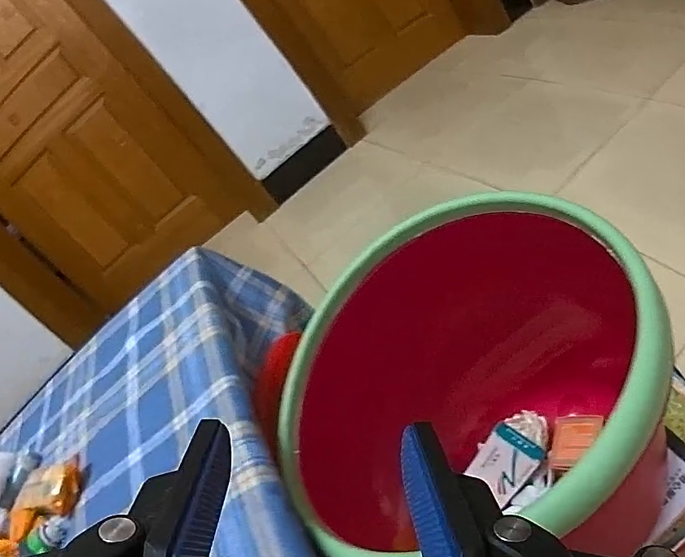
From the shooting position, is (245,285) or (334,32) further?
(334,32)

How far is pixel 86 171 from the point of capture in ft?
5.837

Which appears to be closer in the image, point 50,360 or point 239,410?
point 239,410

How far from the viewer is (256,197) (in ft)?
6.080

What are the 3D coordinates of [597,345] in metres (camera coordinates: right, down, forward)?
(0.203, 0.051, 0.362)

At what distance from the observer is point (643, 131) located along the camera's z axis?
106.7cm

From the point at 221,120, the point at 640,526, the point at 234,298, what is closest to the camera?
the point at 640,526

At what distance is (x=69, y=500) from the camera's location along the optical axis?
31.2 cm

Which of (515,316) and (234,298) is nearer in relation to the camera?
(515,316)

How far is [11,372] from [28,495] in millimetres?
1758

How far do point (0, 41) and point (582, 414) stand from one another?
2.081 metres

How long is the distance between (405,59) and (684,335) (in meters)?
1.776

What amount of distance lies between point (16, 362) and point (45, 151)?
2.785ft

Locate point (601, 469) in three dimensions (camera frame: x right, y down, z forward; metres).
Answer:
(0.100, 0.071, 0.164)

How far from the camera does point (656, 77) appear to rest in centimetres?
117.5

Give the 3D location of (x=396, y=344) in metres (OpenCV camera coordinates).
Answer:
(0.042, 0.050, 0.386)

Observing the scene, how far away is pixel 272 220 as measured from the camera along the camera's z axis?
185.2 centimetres

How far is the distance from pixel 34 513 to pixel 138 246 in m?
1.796

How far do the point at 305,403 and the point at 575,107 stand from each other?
1332 millimetres

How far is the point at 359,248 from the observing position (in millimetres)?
1404

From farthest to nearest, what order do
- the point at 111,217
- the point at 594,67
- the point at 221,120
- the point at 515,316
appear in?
the point at 111,217 → the point at 221,120 → the point at 594,67 → the point at 515,316

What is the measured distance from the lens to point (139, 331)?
18.04 inches

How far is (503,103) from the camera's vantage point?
152.7 cm
